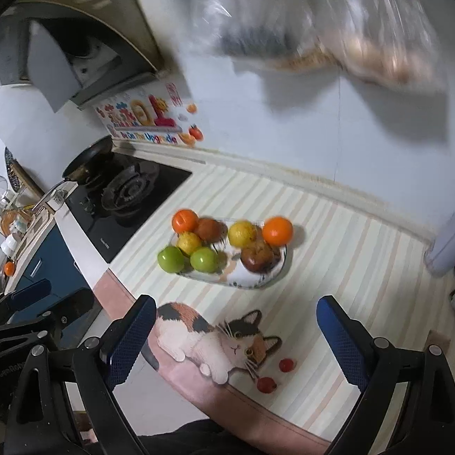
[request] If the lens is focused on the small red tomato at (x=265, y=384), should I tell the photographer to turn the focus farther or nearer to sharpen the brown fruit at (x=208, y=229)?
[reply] farther
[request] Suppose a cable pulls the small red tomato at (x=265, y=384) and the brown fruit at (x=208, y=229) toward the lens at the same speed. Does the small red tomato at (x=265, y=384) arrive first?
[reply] yes
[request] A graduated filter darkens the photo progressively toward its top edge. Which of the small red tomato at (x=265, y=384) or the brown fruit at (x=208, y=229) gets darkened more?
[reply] the brown fruit
